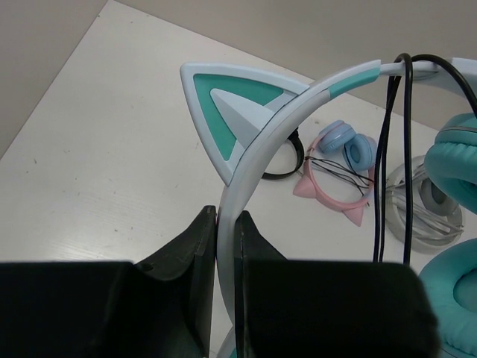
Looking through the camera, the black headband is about 66 cm away.
